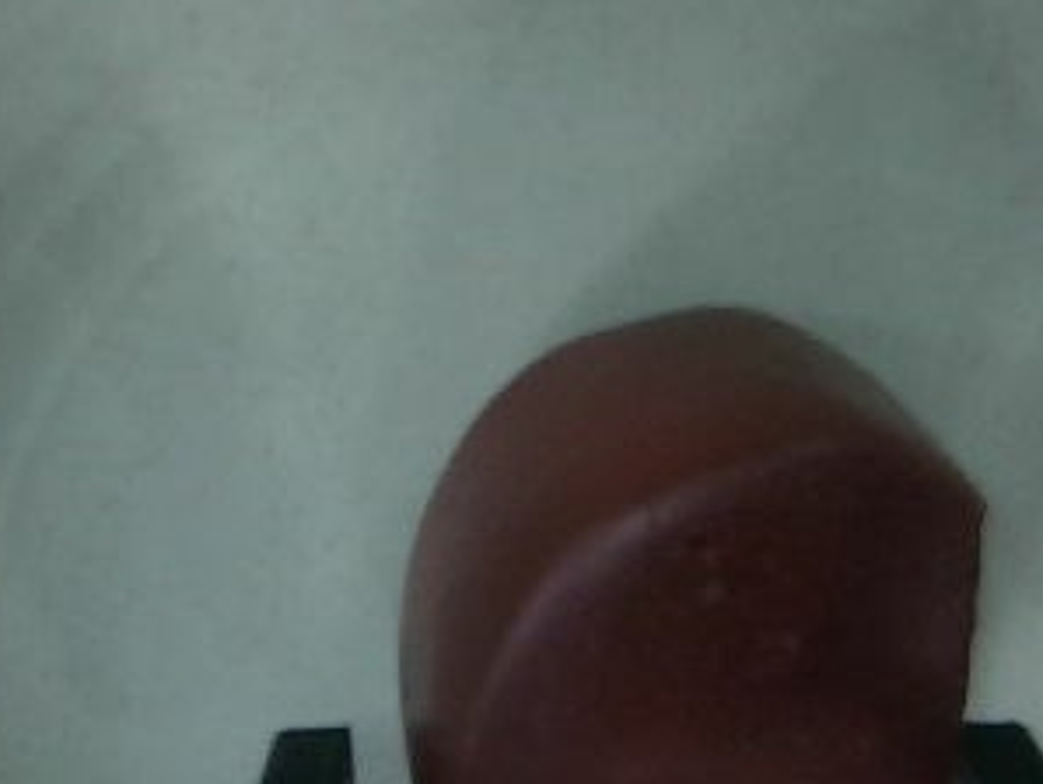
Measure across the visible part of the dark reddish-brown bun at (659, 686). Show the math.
Real span ≈ 4.5 cm
Edges: (402, 665), (960, 712)
Apparent span = √((960 - 402)² + (712 - 665)²) = 560 px
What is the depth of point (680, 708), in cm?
11.8
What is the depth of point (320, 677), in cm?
15.6
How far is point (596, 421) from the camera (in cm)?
12.9
